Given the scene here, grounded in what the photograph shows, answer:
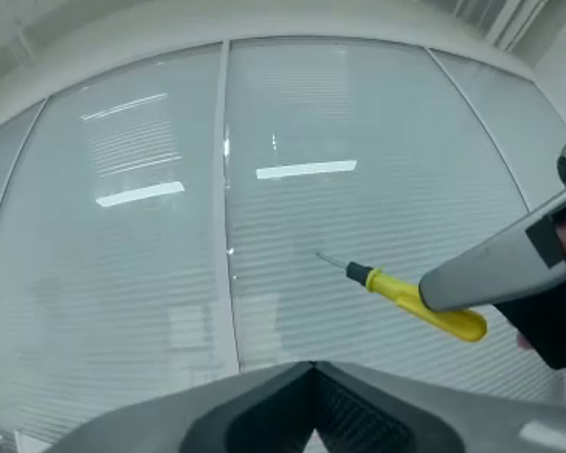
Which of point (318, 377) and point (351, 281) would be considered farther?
point (351, 281)

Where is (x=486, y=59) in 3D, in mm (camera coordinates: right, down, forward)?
(1260, -1115, 1007)

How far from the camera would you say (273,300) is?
51.4 cm

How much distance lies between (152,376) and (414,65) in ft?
4.934

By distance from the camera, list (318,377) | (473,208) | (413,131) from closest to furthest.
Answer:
(318,377) → (473,208) → (413,131)

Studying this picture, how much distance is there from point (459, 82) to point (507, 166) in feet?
1.673

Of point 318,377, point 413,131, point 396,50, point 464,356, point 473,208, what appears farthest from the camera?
point 396,50

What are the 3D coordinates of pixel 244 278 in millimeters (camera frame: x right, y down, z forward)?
(-92, 121, 536)

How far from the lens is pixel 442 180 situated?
0.629 meters

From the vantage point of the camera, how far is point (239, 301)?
515 mm

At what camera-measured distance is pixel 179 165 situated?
26.40 inches

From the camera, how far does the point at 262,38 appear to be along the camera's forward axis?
38.09 inches

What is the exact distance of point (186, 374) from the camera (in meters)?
0.447

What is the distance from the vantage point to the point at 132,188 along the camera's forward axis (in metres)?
0.643

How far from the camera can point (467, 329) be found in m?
0.086

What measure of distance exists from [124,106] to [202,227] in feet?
2.237

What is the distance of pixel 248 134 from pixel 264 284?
46.5 cm

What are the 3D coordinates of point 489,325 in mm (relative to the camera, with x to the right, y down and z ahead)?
(543, 257, 448)

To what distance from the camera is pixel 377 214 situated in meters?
0.589

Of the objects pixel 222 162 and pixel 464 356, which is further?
pixel 222 162

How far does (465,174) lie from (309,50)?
0.839m

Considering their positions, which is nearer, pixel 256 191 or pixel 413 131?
pixel 256 191

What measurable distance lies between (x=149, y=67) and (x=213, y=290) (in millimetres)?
1077
